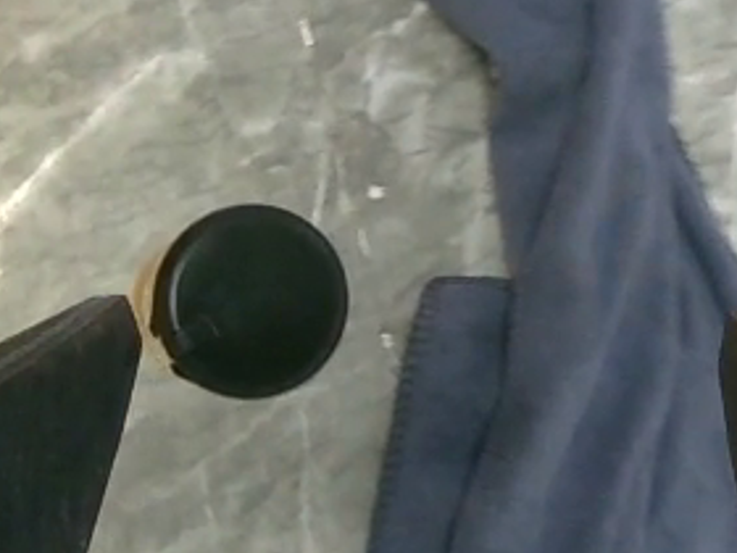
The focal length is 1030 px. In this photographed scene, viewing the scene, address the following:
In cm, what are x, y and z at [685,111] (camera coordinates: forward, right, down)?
(36.9, 11.7, -6.1)

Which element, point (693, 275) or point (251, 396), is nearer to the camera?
point (251, 396)

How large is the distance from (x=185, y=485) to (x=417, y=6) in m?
0.170

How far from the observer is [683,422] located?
0.350 m

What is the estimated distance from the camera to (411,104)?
0.340m

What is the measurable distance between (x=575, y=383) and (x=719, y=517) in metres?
0.082

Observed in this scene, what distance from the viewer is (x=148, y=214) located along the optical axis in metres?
0.316

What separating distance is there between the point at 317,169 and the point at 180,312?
0.126 metres

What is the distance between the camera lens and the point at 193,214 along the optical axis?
0.320 metres

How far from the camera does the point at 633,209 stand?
33.5cm

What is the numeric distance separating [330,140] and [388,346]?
0.069 m

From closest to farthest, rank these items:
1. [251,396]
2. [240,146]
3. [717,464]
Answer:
[251,396], [240,146], [717,464]

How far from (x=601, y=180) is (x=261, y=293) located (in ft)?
0.493

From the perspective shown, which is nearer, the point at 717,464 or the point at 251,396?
the point at 251,396

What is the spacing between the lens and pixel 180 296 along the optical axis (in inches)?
8.39

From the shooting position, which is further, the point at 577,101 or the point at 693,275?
the point at 693,275

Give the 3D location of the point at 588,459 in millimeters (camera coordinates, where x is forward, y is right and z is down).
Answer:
(332, 71, 59)

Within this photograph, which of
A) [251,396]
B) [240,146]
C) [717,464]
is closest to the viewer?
[251,396]

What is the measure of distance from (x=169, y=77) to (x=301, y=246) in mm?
123

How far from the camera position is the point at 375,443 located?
0.332 m

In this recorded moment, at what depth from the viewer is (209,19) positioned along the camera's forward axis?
323 millimetres

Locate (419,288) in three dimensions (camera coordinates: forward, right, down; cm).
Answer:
(33.9, 1.7, 0.4)

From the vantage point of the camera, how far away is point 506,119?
33.8 centimetres
